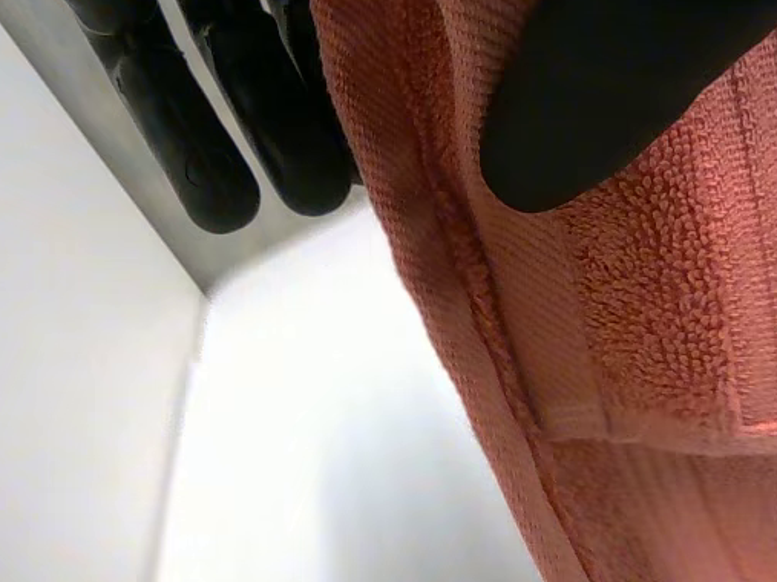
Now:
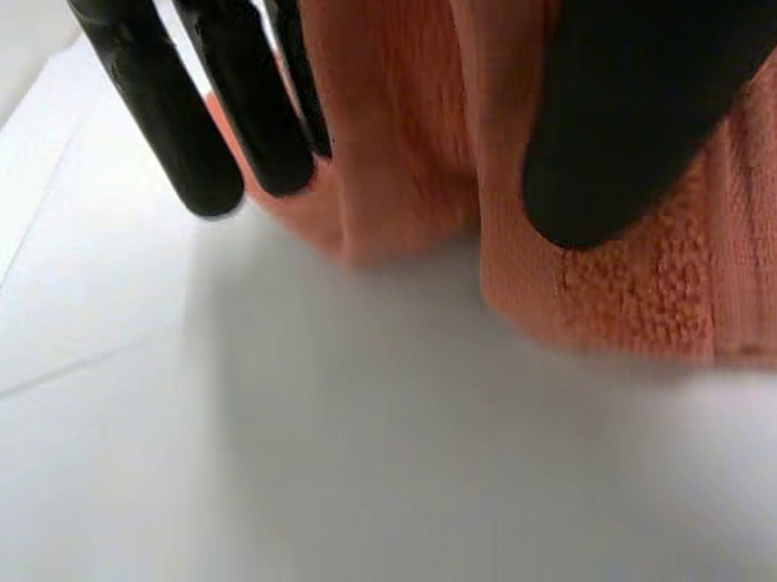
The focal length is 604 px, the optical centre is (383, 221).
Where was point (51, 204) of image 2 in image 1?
[251, 520]
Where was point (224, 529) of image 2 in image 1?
out of view
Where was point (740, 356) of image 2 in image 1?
out of view
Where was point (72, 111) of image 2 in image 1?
[232, 421]
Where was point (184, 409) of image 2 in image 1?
out of view
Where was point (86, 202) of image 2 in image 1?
[280, 521]
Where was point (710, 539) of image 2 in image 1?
out of view
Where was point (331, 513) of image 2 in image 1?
out of view
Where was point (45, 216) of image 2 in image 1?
[250, 532]
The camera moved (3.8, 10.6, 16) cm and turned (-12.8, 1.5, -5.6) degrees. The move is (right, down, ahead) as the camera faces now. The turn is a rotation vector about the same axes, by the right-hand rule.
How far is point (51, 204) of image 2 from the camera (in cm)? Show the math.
Match in image 1: (251, 520)
Lens distortion: small
Without the rotation = (251, 520) rotated by (12.8, -1.5, 5.6) degrees = (225, 354)
Disparity in x = 225 - 51 = 174 px
Pixels from centre = 225 - 383 = -158 px
Depth = (focal length * move right - pixels from centre * move ahead) / disparity = (604 * 3.8 - (-158) * 16) / 174 = (2295.2 - (-2528)) / 174 = 4823.2 / 174 = 27.7 cm
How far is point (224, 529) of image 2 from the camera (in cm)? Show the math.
Match in image 1: out of view, so can't triangulate
Depth by eye ~ 12.8 cm
